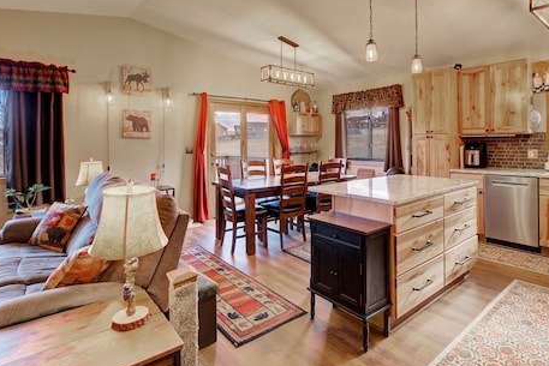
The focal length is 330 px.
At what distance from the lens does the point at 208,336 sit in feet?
7.50

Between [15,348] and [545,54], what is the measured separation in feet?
17.4

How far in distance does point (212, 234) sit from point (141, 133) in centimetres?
184

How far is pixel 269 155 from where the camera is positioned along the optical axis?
643 centimetres

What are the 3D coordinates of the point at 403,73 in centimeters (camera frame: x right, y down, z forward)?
(218, -185, 523)

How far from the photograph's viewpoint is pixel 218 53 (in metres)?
5.66

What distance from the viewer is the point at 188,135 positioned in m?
5.52

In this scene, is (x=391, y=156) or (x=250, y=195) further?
(x=391, y=156)

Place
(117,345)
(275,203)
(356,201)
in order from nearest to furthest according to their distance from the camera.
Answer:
(117,345) < (356,201) < (275,203)

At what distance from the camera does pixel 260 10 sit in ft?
12.8

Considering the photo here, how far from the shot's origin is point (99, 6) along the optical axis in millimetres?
4307

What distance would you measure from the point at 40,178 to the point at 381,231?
13.9 ft

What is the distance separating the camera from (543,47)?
11.8ft

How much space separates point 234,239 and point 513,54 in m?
4.24

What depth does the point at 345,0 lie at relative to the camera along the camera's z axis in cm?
340

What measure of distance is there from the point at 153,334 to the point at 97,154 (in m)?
4.10

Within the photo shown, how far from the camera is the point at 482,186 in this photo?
3.86 metres

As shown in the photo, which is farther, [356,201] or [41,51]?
[41,51]

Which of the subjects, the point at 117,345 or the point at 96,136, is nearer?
the point at 117,345

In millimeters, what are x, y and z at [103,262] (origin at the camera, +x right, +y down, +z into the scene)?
(-845, 392, 1773)

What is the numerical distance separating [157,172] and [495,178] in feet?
15.6

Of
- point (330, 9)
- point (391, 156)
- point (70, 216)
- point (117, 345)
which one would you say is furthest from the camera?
point (391, 156)

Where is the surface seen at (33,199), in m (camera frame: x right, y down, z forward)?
(-2.89, 0.19, 4.32)
